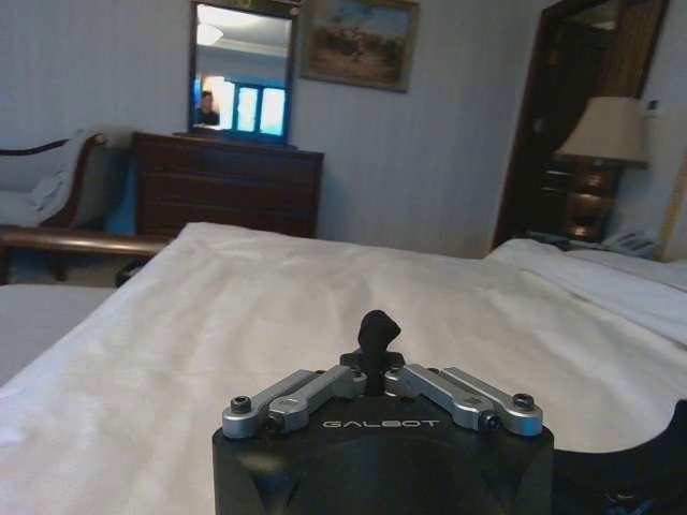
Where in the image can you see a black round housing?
[381, 466]

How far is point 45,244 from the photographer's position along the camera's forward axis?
121.7 centimetres

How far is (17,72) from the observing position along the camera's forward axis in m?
2.717

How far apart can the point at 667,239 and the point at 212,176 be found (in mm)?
2491

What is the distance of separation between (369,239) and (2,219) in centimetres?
234.8

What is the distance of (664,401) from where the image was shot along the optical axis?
57.2cm

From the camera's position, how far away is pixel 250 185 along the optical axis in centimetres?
268.5

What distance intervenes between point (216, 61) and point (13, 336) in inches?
98.39

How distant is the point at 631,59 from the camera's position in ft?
7.506

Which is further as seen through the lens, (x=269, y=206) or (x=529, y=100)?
(x=529, y=100)

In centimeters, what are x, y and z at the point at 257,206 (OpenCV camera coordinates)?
(-57.0, -36.4, 272.7)

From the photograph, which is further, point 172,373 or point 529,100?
point 529,100

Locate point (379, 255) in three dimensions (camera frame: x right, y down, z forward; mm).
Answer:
(99, -21, 1246)

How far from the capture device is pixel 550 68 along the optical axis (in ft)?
10.309

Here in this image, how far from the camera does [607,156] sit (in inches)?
78.60

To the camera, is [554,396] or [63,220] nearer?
[554,396]

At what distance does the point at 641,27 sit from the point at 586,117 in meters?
0.632

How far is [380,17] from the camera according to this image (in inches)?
117.49
